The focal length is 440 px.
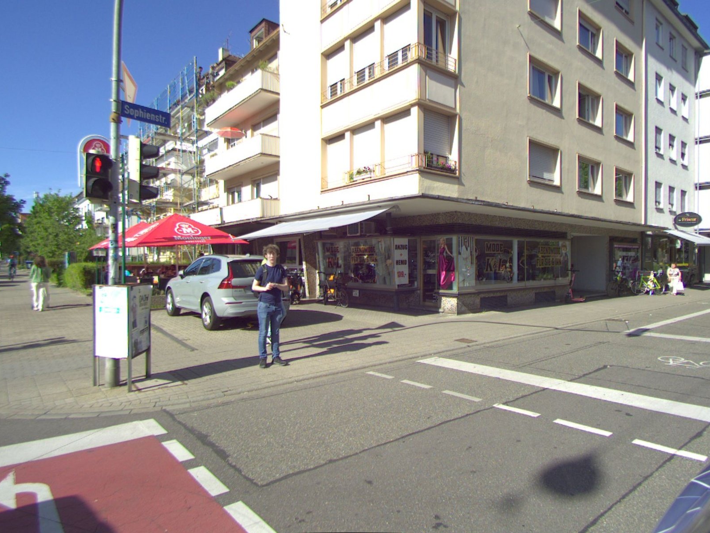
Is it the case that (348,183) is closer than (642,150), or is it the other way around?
(348,183)

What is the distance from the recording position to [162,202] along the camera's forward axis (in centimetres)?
2649

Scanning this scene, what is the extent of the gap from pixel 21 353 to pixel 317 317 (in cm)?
626

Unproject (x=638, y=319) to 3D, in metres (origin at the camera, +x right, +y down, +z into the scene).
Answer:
(7.51, 1.35, 11.75)

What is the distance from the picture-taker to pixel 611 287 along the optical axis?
1868cm

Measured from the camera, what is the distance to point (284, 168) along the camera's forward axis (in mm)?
16801

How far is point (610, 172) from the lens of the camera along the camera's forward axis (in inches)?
749

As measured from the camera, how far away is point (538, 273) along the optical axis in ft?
57.9

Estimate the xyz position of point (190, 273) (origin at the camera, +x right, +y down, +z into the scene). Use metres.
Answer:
(-4.33, 0.17, 11.53)

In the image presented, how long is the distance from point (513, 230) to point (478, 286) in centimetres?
269

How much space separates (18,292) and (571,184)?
24.1 meters

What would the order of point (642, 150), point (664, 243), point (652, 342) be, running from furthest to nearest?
point (664, 243) > point (642, 150) > point (652, 342)

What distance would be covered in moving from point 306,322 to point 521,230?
26.5 ft

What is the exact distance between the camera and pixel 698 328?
10075 mm

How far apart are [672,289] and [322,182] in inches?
733

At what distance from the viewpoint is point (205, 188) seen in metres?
27.6

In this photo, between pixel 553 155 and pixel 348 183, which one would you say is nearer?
pixel 348 183

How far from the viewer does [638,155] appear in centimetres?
2109

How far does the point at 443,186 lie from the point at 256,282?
7014mm

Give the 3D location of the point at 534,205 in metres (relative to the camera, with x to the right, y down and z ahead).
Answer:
(5.47, -1.79, 13.43)

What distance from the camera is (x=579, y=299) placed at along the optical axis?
658 inches

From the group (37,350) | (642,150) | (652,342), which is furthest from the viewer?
(642,150)

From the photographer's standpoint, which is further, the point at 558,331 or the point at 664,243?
the point at 664,243
